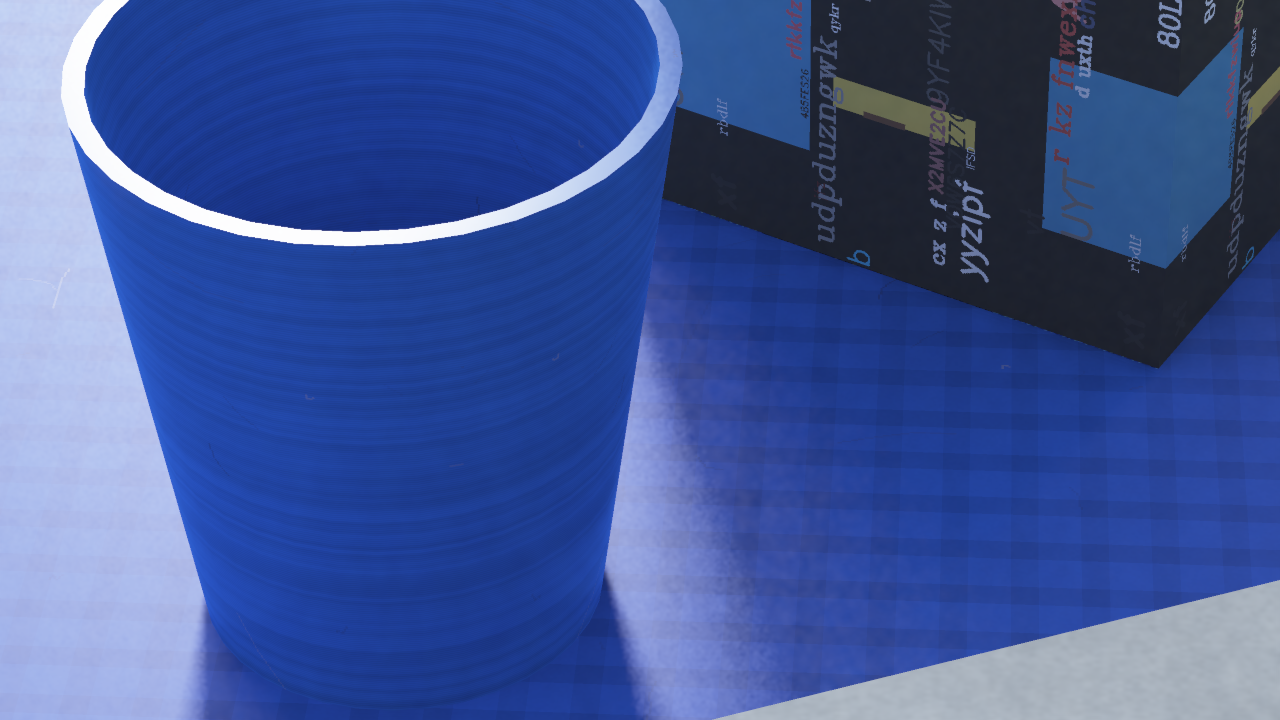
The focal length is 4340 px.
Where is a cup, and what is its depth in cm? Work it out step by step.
Location: (386, 367)
Endpoints: (135, 355), (637, 355)
Span in the image = 637 - 135 = 502 px
Real span ≈ 6.8 cm
Distance = focal length · real span / span in the image = 4340 · 6.8 / 502 = 58.8 cm
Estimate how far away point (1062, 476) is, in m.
0.65
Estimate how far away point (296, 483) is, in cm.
57.6
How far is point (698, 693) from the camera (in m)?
0.61
